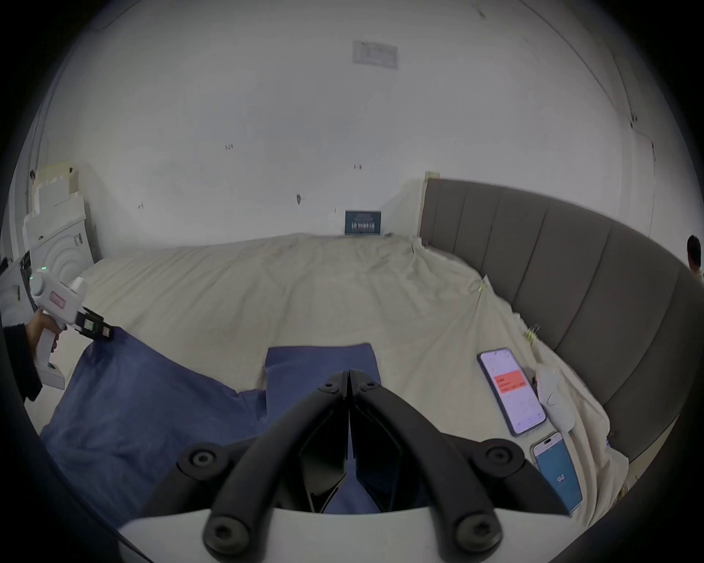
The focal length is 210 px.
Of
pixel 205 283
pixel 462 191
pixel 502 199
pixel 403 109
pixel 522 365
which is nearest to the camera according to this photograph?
pixel 522 365

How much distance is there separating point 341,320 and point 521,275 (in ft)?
1.366

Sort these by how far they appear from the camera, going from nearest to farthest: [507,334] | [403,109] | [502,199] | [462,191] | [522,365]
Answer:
[522,365], [507,334], [502,199], [462,191], [403,109]

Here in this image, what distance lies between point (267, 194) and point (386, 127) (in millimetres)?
643

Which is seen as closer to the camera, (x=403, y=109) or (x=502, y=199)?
(x=502, y=199)

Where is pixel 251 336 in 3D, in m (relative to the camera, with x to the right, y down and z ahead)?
(-0.186, 0.100, 0.346)

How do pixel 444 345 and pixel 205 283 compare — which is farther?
pixel 205 283

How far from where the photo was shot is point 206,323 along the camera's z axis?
1.181ft

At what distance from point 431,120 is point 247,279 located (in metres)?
1.076

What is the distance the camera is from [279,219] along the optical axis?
930 mm

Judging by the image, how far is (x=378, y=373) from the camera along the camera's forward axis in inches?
11.37

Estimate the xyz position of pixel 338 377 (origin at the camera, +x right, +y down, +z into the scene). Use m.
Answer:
(-0.007, 0.048, 0.098)

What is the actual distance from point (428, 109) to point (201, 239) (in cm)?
133.3

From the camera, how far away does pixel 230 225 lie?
89.9cm

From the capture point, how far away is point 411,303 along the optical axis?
0.450 meters

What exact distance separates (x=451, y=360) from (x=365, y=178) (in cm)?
86.3

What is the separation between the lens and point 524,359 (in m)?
0.280

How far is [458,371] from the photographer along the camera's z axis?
284 mm

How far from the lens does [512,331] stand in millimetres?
337

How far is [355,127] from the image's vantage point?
777mm

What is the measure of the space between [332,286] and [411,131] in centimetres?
85.5

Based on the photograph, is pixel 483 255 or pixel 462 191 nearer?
pixel 483 255

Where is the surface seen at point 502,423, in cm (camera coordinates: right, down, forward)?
(21.1, 20.0, 19.8)
